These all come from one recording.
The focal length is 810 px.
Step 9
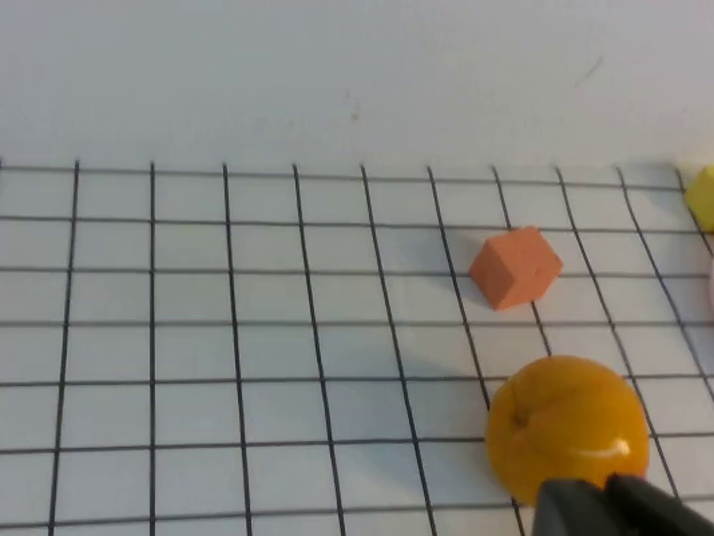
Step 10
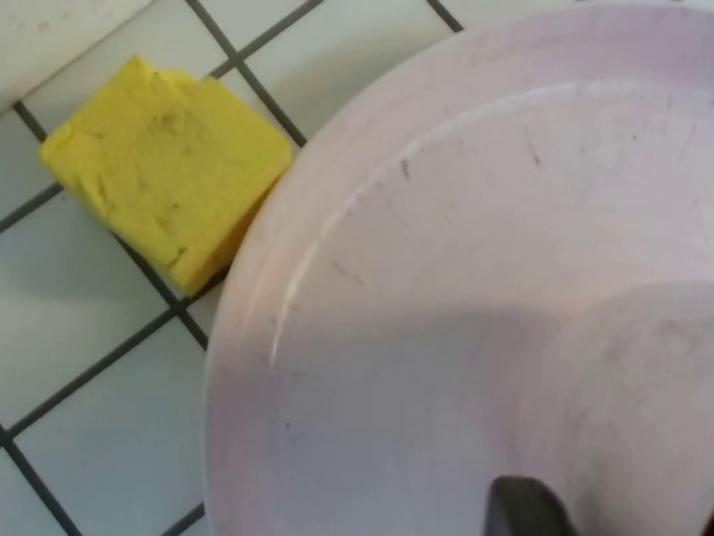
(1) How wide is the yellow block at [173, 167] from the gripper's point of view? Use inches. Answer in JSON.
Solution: {"estimate_in": 1.7}
